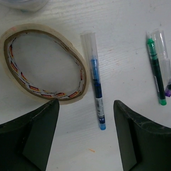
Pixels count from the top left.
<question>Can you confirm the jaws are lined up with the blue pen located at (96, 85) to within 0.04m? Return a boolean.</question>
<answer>true</answer>
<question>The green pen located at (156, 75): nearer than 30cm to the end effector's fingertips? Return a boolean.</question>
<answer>true</answer>
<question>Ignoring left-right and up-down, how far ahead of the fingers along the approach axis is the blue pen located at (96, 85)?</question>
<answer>Estimated 0.036m.</answer>
